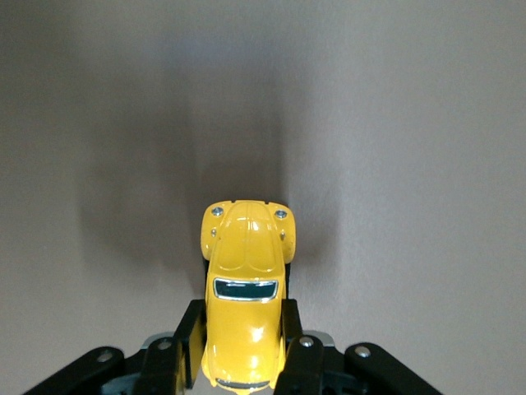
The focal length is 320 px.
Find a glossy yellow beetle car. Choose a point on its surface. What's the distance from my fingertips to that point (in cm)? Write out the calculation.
Where the fingertips would meet: at (244, 314), depth: about 16.4 cm
Glossy yellow beetle car: at (247, 234), depth: about 14.2 cm
Forward = object depth - fingertip depth = 14.2 - 16.4 = -2.2 cm
Right of the fingertips: about 0.3 cm
Down from the fingertips: about -4.4 cm
Straight-line distance = sqrt(forward^2 + right^2 + down^2) = sqrt((-2.2)^2 + 0.3^2 + (-4.4)^2) = 4.9 cm
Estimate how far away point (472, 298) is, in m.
0.172
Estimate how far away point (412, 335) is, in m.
0.175
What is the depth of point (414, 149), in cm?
16.0
